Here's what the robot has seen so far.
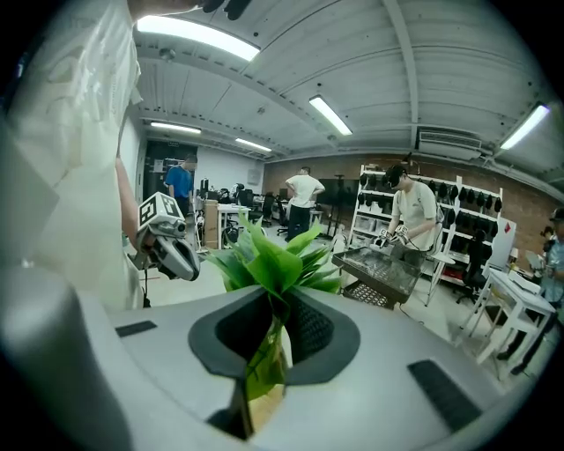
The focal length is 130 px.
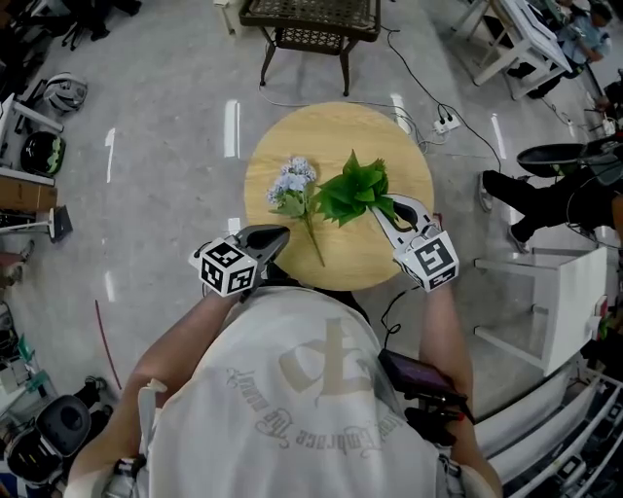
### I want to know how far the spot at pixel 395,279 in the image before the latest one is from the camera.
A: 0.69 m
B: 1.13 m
A

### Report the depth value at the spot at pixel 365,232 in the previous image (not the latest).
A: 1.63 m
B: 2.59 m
B

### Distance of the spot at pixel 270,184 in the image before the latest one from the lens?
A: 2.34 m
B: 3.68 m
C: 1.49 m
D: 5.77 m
D

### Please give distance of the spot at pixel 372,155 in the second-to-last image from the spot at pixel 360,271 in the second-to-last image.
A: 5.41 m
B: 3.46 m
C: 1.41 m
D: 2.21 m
B

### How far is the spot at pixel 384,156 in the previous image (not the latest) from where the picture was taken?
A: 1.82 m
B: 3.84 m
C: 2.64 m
C

